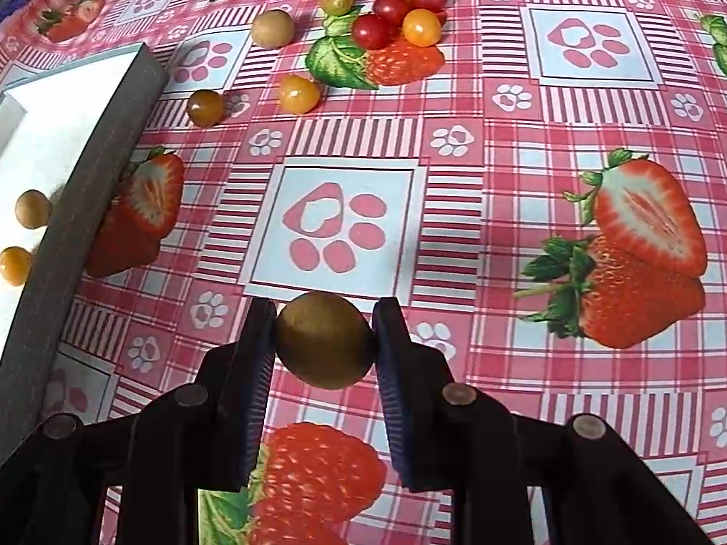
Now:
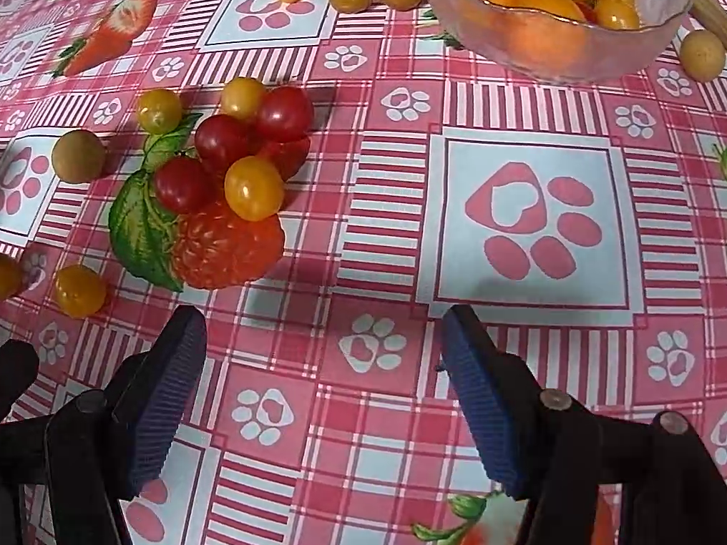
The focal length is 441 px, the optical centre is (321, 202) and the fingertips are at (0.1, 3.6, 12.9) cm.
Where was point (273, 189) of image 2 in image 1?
[436, 27]
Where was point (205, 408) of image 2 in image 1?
[411, 145]
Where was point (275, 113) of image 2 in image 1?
out of view
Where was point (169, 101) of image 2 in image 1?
out of view
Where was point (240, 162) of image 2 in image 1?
[413, 13]
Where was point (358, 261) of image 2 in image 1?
[493, 62]
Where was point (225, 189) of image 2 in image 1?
[403, 31]
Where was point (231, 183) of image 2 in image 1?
[407, 26]
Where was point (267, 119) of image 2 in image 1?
out of view
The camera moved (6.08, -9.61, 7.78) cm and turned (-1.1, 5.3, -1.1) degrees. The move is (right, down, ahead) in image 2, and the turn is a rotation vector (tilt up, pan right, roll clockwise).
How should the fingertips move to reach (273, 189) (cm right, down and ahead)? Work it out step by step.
In image 1: (436, 27)
Lens distortion: too large to triangulate
Depth: about 14.7 cm
Right of the camera = (x - centre x) * depth / focal length = (273 - 321) * 14.7 / 441 = -1.6 cm
Down from the camera = (y - centre y) * depth / focal length = (189 - 202) * 14.7 / 441 = -0.4 cm
Offset = (right, down, depth) - fingertips = (-1.6, -0.4, 14.7) - (0.1, 3.6, 12.9) = (-1.7, -4.0, 1.8) cm
Is that point where the fingertips would close? no
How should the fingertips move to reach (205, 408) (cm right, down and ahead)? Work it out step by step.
In image 1: (411, 145)
Lens distortion: too large to triangulate
Depth: about 12.7 cm
Right of the camera: about -3.7 cm
Down from the camera: about 6.6 cm
Offset = (right, down, depth) - fingertips = (-3.7, 6.6, 12.7) - (0.1, 3.6, 12.9) = (-3.8, 3.0, -0.2) cm
Is that point where the fingertips would close? no
